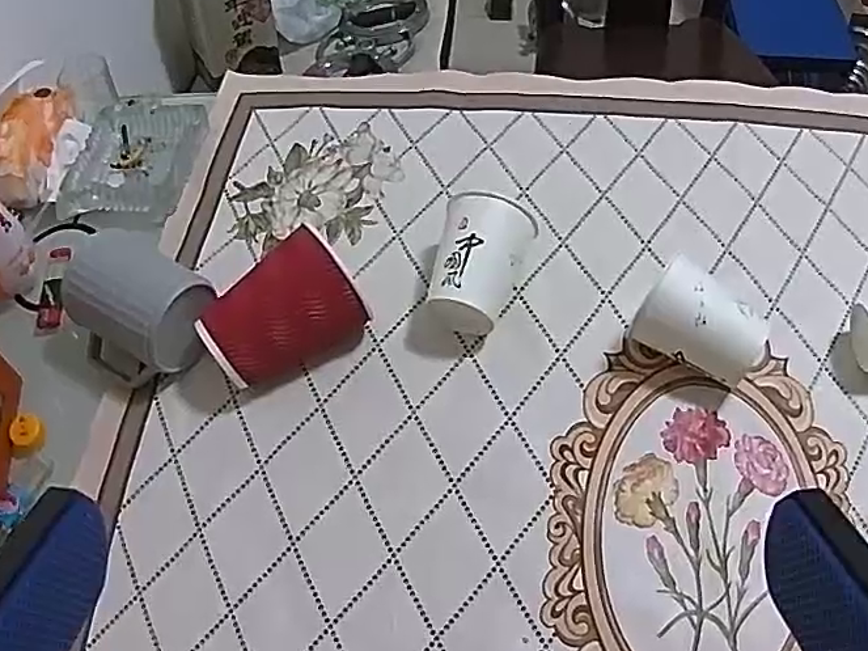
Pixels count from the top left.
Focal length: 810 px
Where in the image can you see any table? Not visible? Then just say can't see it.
column 371, row 548
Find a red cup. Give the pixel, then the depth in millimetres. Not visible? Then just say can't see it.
column 284, row 305, 545 mm
